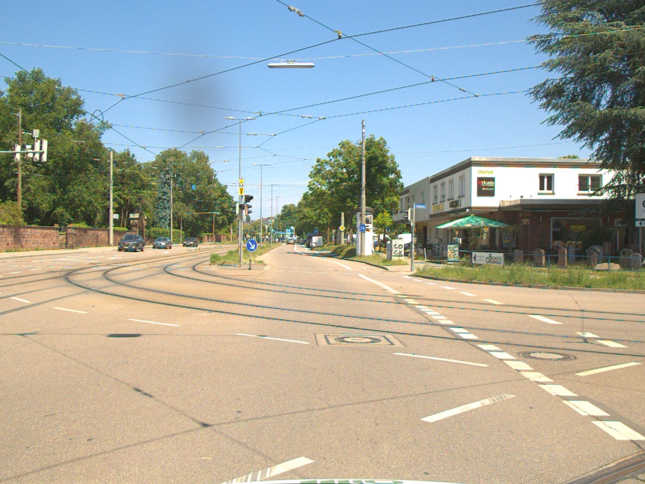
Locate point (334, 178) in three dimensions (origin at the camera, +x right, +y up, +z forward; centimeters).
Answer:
(114, 560, 6058)

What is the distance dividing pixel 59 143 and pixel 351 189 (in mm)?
38071

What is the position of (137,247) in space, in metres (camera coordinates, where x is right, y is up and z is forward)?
(-18.49, -0.51, 64.84)

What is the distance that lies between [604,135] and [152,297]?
2620cm

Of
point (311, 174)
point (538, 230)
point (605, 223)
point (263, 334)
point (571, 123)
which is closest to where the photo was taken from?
point (263, 334)

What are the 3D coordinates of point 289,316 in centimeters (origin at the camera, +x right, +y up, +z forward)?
(-64, -137, 1251)

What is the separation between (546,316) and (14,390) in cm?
1054

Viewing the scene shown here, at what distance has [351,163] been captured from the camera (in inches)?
2400

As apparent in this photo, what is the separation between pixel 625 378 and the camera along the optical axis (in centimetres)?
726

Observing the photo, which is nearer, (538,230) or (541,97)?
(541,97)

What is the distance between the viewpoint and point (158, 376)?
664cm

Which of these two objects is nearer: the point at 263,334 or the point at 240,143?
the point at 263,334

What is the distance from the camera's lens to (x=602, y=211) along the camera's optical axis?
36169 mm

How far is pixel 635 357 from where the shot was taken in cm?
862

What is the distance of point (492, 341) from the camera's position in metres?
9.88

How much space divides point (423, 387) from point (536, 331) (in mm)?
5395

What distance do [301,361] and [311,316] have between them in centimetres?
504

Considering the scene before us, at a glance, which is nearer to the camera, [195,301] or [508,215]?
[195,301]

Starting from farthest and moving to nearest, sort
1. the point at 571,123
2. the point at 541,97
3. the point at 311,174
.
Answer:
1. the point at 311,174
2. the point at 541,97
3. the point at 571,123

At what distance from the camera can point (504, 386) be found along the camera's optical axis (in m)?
6.66

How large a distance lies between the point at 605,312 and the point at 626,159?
2615cm

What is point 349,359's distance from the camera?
312 inches

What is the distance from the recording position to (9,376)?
21.8ft
